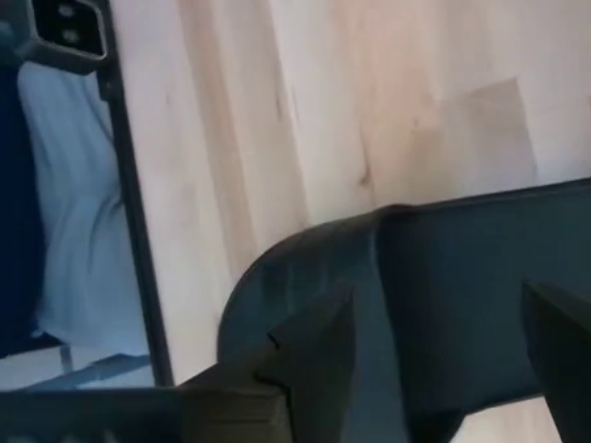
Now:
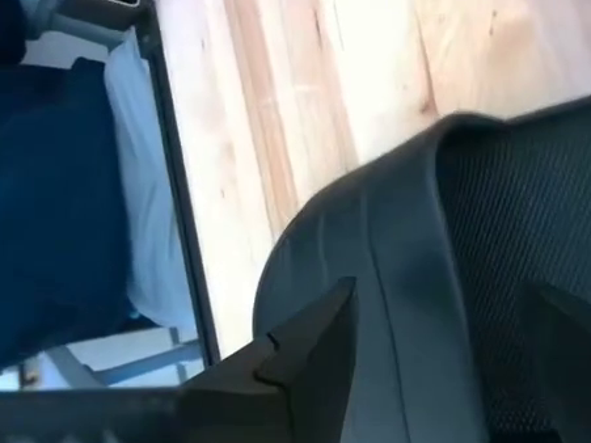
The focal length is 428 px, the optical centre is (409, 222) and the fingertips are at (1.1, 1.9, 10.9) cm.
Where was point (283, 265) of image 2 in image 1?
[250, 293]
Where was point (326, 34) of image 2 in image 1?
[286, 110]
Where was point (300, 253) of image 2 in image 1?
[270, 283]
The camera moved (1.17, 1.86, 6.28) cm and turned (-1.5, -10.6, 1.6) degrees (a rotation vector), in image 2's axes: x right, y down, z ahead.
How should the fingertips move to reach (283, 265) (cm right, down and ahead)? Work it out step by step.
Match in image 1: (250, 293)
Lens distortion: small
With the camera's turn undone = (250, 293) rotated by (1.5, 10.6, -1.6) degrees = (337, 281)
Parallax in x = 337 - 283 = 54 px
Pixels from centre = 337 - 409 = -72 px
Depth = (focal length · move right - pixels from centre · move ahead) / parallax = (428 · 1.17 - (-72) · 6.28) / 54 = (500.76 - (-452.16)) / 54 = 952.92 / 54 = 17.6 cm
Right of the camera = (x - centre x) · depth / focal length = (283 - 409) · 17.6 / 428 = -5.2 cm
Down from the camera = (y - centre y) · depth / focal length = (265 - 222) · 17.6 / 428 = 1.8 cm
From the fingertips = (right, down, depth) - fingertips = (-5.2, 1.8, 17.6) - (1.1, 1.9, 10.9) = (-6.3, -0.1, 6.7) cm
Would closing now pinch that exact spot? no
